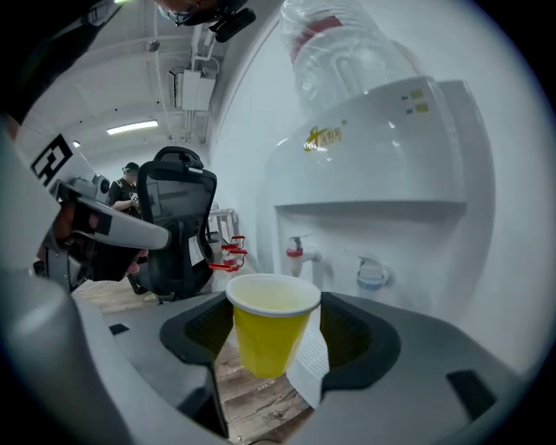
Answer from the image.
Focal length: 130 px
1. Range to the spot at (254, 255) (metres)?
Approx. 1.214m.
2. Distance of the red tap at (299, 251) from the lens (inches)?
Approx. 7.1in.
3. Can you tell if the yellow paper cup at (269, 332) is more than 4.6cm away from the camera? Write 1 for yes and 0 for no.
1
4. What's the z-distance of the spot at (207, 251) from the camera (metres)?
Approx. 0.760m.
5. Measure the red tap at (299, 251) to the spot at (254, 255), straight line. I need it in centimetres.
Approx. 109.3cm.
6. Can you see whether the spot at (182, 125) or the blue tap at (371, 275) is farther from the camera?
The spot at (182, 125).
